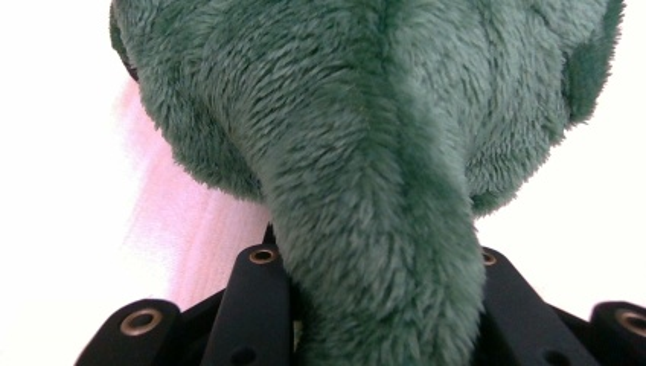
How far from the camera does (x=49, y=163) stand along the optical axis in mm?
151

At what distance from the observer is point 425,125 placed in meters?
0.066

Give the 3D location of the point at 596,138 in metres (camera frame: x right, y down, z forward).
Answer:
(0.146, -0.024, 0.176)

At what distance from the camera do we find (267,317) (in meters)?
0.061

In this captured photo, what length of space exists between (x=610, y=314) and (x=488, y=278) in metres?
0.021

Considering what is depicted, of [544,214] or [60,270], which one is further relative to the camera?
[544,214]

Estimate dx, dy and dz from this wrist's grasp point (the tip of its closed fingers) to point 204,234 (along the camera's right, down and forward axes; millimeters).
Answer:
(-63, 16, 36)

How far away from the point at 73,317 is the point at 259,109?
0.445ft

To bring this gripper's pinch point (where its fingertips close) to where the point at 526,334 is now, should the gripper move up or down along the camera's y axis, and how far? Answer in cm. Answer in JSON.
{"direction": "down", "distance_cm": 1.8}

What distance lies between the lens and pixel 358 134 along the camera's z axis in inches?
2.52

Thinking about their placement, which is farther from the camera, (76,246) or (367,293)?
(76,246)

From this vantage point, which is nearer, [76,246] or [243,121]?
[243,121]

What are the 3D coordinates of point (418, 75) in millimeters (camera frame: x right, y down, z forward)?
(19, -22, 67)

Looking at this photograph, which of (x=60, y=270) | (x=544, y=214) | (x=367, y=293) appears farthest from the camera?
(x=544, y=214)

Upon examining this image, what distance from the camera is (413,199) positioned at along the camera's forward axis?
0.063 m

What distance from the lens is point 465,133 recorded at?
0.246 feet

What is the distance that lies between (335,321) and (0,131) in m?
0.184

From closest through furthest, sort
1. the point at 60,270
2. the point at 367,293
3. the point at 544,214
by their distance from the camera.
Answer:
the point at 367,293 < the point at 60,270 < the point at 544,214

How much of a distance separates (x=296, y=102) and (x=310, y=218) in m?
0.024

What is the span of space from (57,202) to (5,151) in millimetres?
35

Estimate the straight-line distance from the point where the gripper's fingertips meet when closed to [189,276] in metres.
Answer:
0.083

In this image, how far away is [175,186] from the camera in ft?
0.503

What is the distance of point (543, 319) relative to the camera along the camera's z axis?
0.194ft

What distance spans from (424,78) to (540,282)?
0.140m

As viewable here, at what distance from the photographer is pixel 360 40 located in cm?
6.6

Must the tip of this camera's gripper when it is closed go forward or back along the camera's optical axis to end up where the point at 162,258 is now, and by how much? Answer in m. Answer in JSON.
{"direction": "forward", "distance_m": 0.033}

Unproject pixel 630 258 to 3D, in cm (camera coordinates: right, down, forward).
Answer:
(15.2, 3.7, 16.3)
